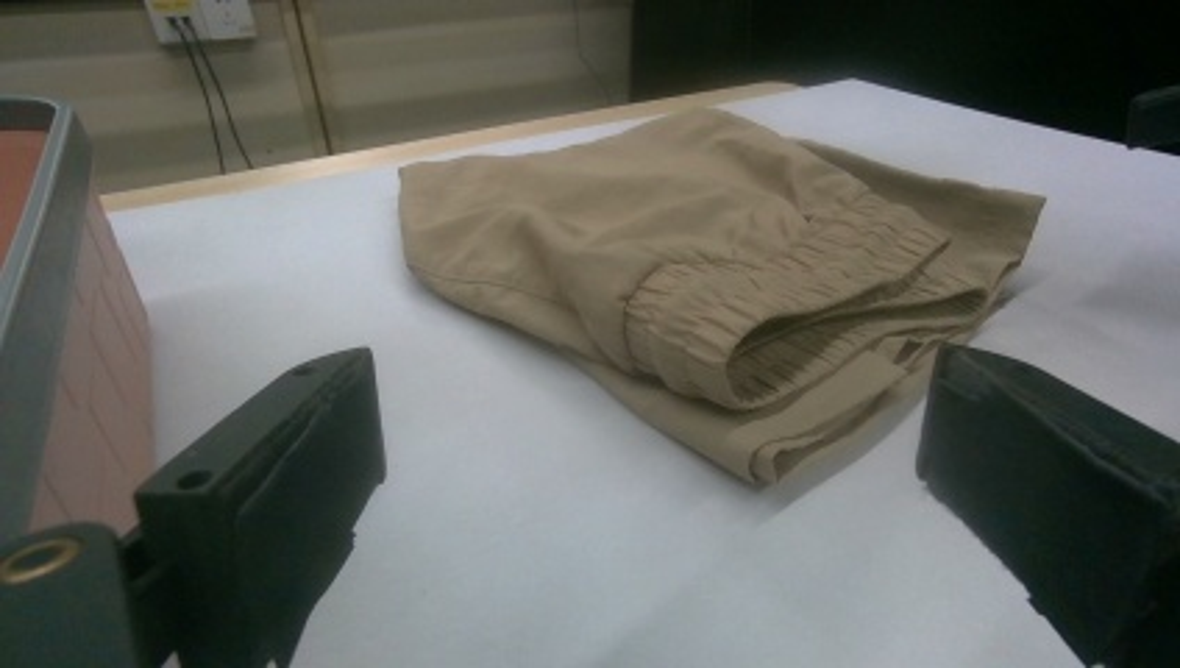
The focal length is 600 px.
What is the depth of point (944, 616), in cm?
15.5
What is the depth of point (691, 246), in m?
0.251
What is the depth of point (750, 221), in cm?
28.8
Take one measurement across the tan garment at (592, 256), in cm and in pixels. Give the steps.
Physical size ~ 24.7 cm
Opposite edges: (401, 204), (927, 348)
Size in the image = sqrt((927 - 401)**2 + (348 - 204)**2) = 545 px
